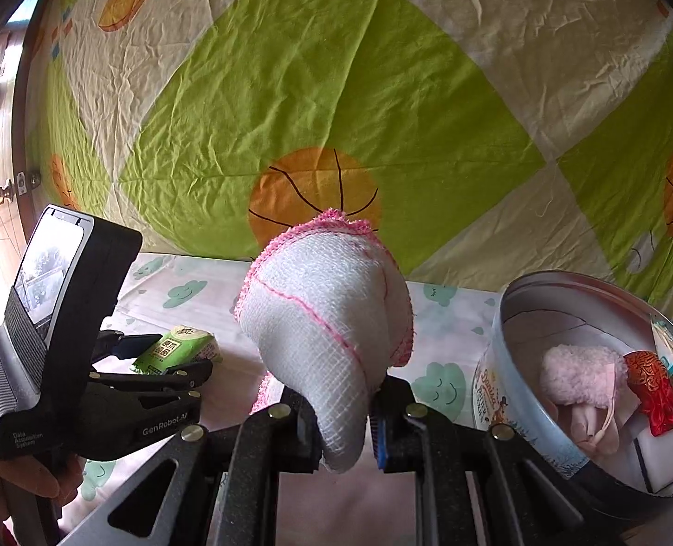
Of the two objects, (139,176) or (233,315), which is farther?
(139,176)

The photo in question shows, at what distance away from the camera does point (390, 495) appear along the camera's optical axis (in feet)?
0.41

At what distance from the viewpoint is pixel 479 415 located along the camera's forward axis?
6.34 inches

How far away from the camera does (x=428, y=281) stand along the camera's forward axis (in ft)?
1.11

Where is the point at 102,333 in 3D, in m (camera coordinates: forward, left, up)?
(0.155, 0.174, -0.043)

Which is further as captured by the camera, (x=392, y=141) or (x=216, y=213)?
(x=216, y=213)

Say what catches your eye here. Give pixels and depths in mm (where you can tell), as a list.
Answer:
- red pouch [652,389]
- tissue pack [181,345]: 195 mm
- round metal tin [502,333]: 152 mm

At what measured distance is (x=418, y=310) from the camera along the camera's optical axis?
290 millimetres

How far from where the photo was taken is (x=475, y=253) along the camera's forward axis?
306mm

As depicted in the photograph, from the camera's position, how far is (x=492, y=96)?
197 mm

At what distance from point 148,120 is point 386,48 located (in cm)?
29.0

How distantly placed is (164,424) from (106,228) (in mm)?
96

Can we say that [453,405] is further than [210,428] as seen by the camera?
Yes

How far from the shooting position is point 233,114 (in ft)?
0.82

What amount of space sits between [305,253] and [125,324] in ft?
0.86

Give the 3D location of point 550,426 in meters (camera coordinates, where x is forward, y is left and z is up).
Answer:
(0.089, -0.099, -0.071)

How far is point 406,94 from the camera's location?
8.40 inches

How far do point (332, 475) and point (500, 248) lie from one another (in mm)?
292
